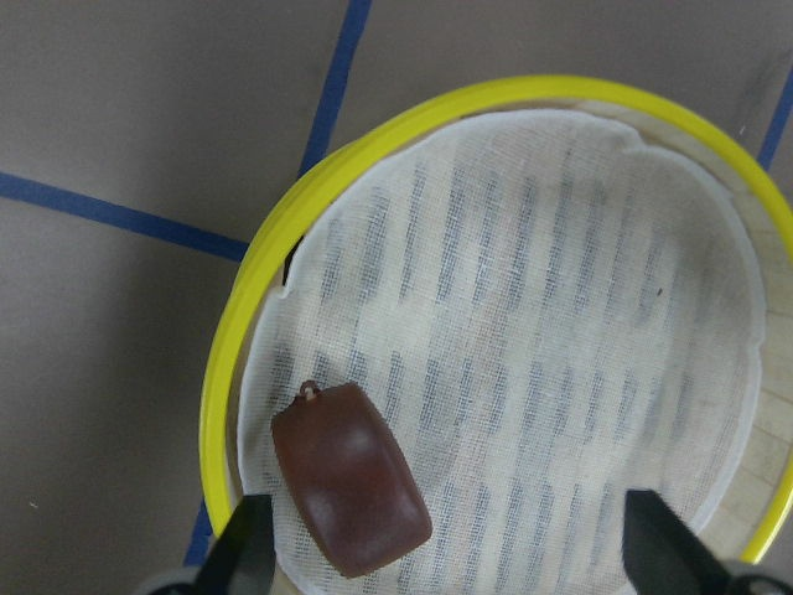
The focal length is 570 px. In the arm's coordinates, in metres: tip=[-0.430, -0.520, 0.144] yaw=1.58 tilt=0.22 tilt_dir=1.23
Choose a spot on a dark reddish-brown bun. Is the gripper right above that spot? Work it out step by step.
Dark reddish-brown bun: at (350, 476)
Where the gripper would land: (400, 424)
Error right in the picture ≈ -0.024 m
Error up in the picture ≈ -0.002 m
Picture right, in the arm's axes = (cos(yaw), sin(yaw)) = (cos(1.58), sin(1.58)) = (-0.009, 1.000)
Picture up, in the arm's axes = (-sin(yaw), cos(yaw)) = (-1.000, -0.009)
Move = error right × picture right + error up × picture up = -0.024 × (-0.009, 1.000) + (-0.002) × (-1.000, -0.009) = (0.002, -0.024) m
Target = tip + move = (-0.430, -0.520) + (0.002, -0.024) = (-0.428, -0.544) m
Length of the move = √(0.002² + (-0.024)²) = 0.024 m
Lined up (within 0.02 m)? 0.024 ≥ 0.02, so no
